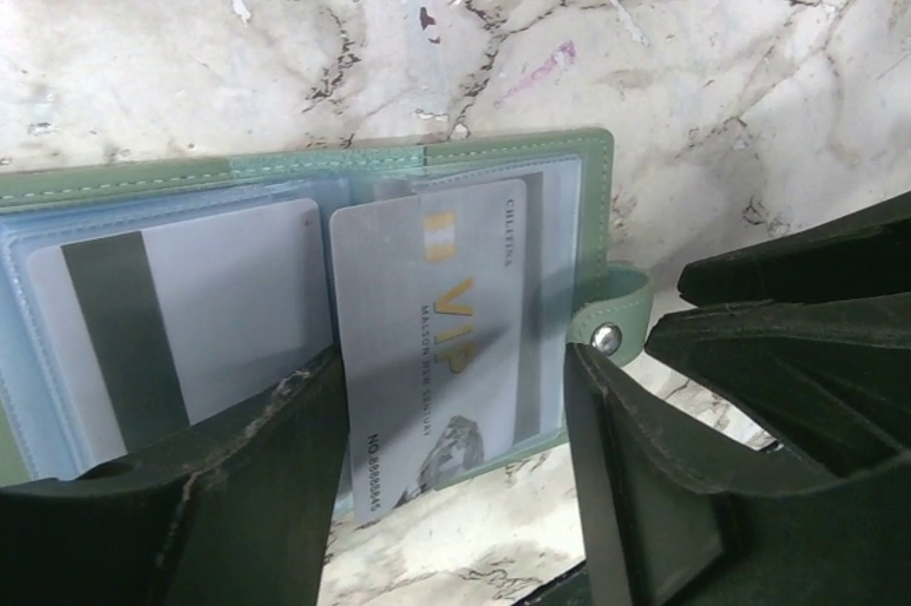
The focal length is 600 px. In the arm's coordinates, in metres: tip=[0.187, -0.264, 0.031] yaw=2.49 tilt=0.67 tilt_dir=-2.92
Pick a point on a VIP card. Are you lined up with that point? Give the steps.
VIP card: pixel (438, 288)
Spot straight below the gripper: (447, 343)
Offset right in the image ~ -0.003 m
Offset up in the image ~ 0.015 m
Image right, in the arm's axes = (cos(yaw), sin(yaw)) = (cos(2.49), sin(2.49)) = (-0.795, 0.606)
Image up, in the arm's axes = (-sin(yaw), cos(yaw)) = (-0.606, -0.795)
Move = offset right * image right + offset up * image up = -0.003 * (-0.795, 0.606) + 0.015 * (-0.606, -0.795) = (-0.007, -0.014) m
New position = tip + move = (0.187, -0.264) + (-0.007, -0.014) = (0.180, -0.278) m
Distance to move = sqrt((-0.007)**2 + (-0.014)**2) = 0.016 m
Lined up (within 0.02 m)? 0.016 < 0.02, so yes
